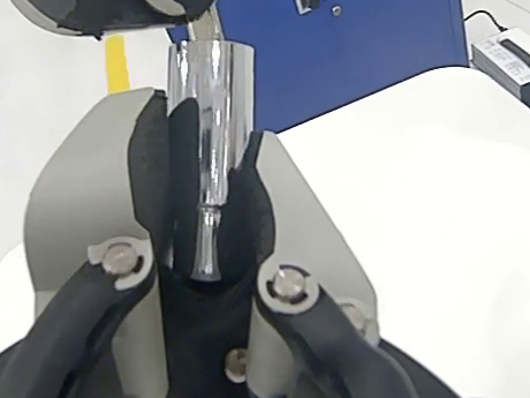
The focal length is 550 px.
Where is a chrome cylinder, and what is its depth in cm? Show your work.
Location: (211, 74)
Edges: (210, 39), (210, 280)
Span in pixels = 280 - 39 = 241 px
Physical span ~ 5.0 cm
Distance from the camera = focal length * physical span / span in pixels = 550 * 5.0 / 241 = 11.4 cm
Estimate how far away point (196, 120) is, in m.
0.113
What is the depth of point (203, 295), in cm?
10.7
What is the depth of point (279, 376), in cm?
8.6
